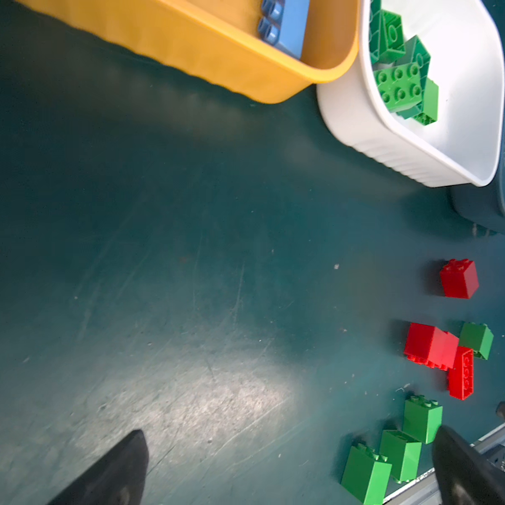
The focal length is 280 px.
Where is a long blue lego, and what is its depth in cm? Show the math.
Position in the image: (281, 27)
Edge pixels: (259, 22), (305, 29)
Apparent size = √((305 - 259)² + (29 - 22)²) = 47 px
True size ≈ 3.4 cm
Depth = focal length · true size / apparent size = 280 · 3.4 / 47 = 20.3 cm
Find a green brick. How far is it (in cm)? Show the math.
Position in the image: (365, 477)
Edge pixels: (345, 469), (388, 481)
Apparent size = √((388 - 345)² + (481 - 469)²) = 45 px
True size ≈ 4.4 cm
Depth = focal length · true size / apparent size = 280 · 4.4 / 45 = 27.4 cm
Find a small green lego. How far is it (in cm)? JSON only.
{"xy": [477, 335], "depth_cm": 41.8}
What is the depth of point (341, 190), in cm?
27.7
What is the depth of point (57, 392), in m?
0.161
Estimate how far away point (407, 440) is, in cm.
32.3
